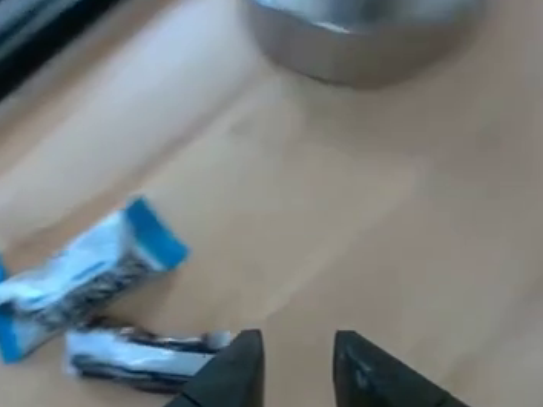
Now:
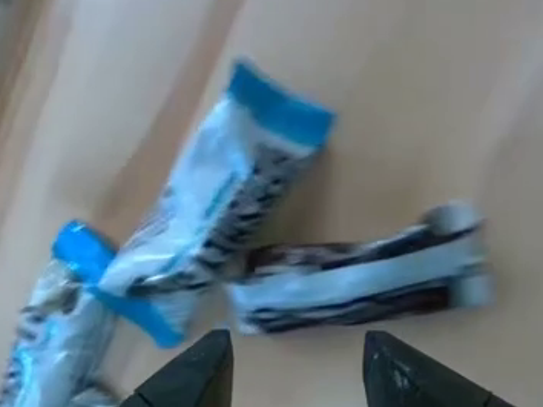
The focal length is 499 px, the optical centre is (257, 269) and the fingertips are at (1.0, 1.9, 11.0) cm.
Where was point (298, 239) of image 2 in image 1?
[131, 321]
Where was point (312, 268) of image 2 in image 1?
[128, 339]
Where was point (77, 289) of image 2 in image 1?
out of view
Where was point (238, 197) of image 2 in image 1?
[101, 276]
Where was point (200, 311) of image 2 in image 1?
[42, 343]
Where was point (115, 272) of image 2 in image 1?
out of view
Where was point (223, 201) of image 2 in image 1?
[89, 274]
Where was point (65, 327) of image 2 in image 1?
out of view
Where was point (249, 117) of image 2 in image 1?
[131, 231]
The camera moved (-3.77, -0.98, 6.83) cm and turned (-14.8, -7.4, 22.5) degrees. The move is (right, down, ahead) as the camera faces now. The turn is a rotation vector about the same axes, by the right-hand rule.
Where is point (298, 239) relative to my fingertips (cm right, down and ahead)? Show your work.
In image 1: (131, 321)
Lens distortion: small
Corrected for the turn = (131, 321) rotated by (14.8, 7.4, -22.5) degrees = (201, 226)
Shift in x = 201 - 298 = -97 px
Pixels from centre = 201 - 257 = -56 px
Depth = (focal length * move right - pixels from centre * move ahead) / shift = (499 * (-3.77) - (-56) * 6.83) / (-97) = (-1881.23 - (-382.48)) / (-97) = -1498.75 / (-97) = 15.5 cm
Right of the camera = (x - centre x) * depth / focal length = (298 - 257) * 15.5 / 499 = 1.3 cm
Down from the camera = (y - centre y) * depth / focal length = (239 - 269) * 15.5 / 499 = -0.9 cm
From the fingertips = (right, down, depth) - fingertips = (1.3, -0.9, 15.5) - (1.0, 1.9, 11.0) = (0.3, -2.8, 4.5) cm
Between the fingers? no
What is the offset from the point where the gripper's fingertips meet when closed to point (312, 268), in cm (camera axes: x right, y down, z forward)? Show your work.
In image 1: (128, 339)
Lens distortion: small
Corrected for the turn = (128, 339) rotated by (14.8, 7.4, -22.5) degrees = (205, 243)
Shift in x = 205 - 312 = -107 px
Pixels from centre = 205 - 257 = -52 px
Depth = (focal length * move right - pixels from centre * move ahead) / shift = (499 * (-3.77) - (-52) * 6.83) / (-107) = (-1881.23 - (-355.16)) / (-107) = -1526.07 / (-107) = 14.3 cm
Right of the camera = (x - centre x) * depth / focal length = (312 - 257) * 14.3 / 499 = 1.6 cm
Down from the camera = (y - centre y) * depth / focal length = (268 - 269) * 14.3 / 499 = 0.0 cm
From the fingertips = (right, down, depth) - fingertips = (1.6, 0.0, 14.3) - (1.0, 1.9, 11.0) = (0.6, -1.9, 3.3) cm
Between the fingers? no
